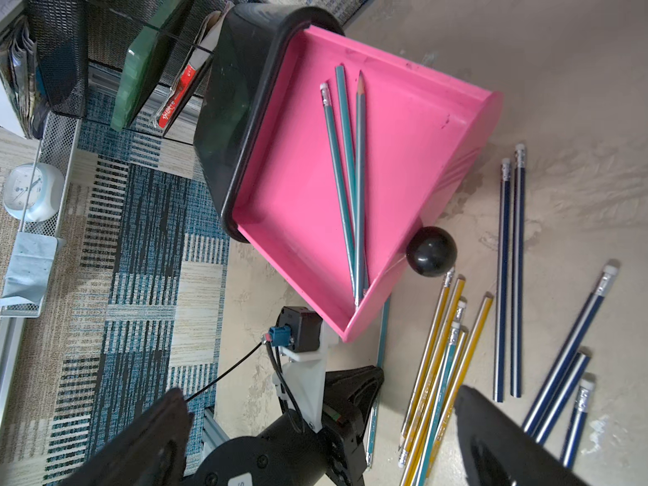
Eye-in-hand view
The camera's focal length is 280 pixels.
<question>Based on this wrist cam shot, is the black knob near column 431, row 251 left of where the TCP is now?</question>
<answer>no</answer>
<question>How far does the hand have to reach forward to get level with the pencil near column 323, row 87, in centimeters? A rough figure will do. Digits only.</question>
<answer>21</answer>
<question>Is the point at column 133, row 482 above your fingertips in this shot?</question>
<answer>no</answer>
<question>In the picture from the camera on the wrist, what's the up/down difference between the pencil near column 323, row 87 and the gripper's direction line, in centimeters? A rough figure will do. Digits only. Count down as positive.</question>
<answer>-9</answer>
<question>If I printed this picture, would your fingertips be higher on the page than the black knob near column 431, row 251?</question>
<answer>no</answer>
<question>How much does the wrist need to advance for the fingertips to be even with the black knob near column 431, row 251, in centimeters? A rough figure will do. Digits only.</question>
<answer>9</answer>
